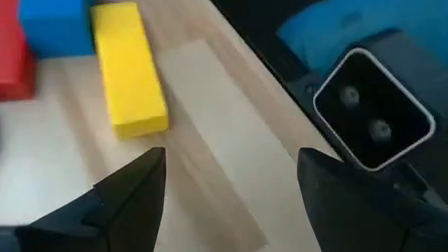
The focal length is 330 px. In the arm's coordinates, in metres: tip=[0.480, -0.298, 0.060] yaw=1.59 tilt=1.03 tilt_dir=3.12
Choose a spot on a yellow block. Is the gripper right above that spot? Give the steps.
Yellow block: at (128, 69)
Where the gripper would land: (221, 207)
Offset right in the picture ~ -0.046 m
Offset up in the picture ~ 0.058 m
Picture right, in the arm's axes = (cos(yaw), sin(yaw)) = (cos(1.59), sin(1.59)) = (-0.019, 1.000)
Picture up, in the arm's axes = (-sin(yaw), cos(yaw)) = (-1.000, -0.019)
Move = offset right * picture right + offset up * picture up = -0.046 * (-0.019, 1.000) + 0.058 * (-1.000, -0.019) = (-0.057, -0.047) m
New position = tip + move = (0.480, -0.298) + (-0.057, -0.047) = (0.423, -0.345) m
Length of the move = sqrt((-0.057)**2 + (-0.047)**2) = 0.074 m
Lined up (within 0.02 m)? 0.074 >= 0.02, so no
